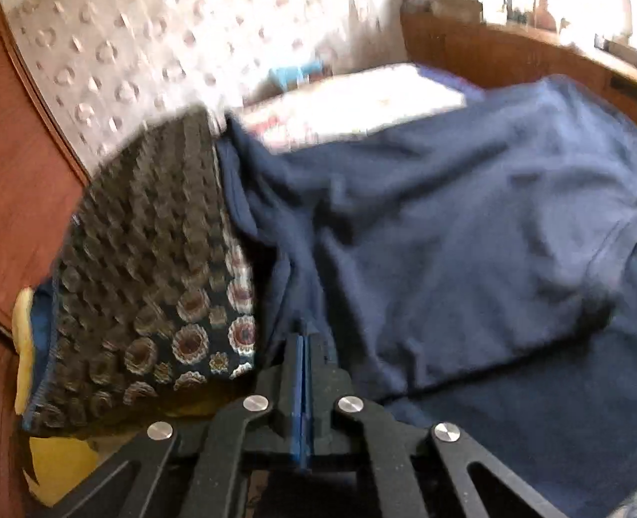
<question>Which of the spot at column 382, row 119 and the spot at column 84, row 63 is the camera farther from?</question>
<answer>spot at column 84, row 63</answer>
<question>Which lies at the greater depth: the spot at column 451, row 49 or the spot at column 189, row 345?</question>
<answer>spot at column 451, row 49</answer>
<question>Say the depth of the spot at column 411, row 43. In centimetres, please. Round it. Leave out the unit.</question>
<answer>167</answer>
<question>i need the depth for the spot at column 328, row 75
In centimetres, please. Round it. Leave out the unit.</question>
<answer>157</answer>
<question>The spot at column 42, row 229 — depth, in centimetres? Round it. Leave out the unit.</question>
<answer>58</answer>
